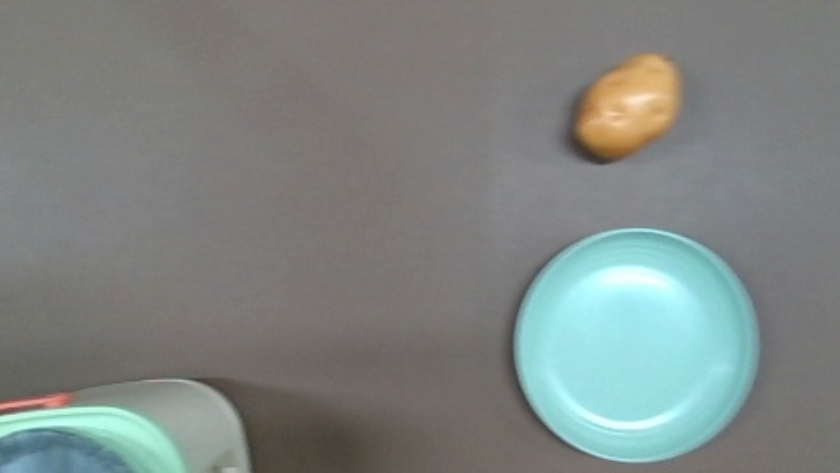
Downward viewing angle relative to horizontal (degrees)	84
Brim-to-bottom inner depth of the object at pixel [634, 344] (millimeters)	13
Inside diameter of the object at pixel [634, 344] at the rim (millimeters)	186
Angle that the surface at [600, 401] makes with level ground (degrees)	2
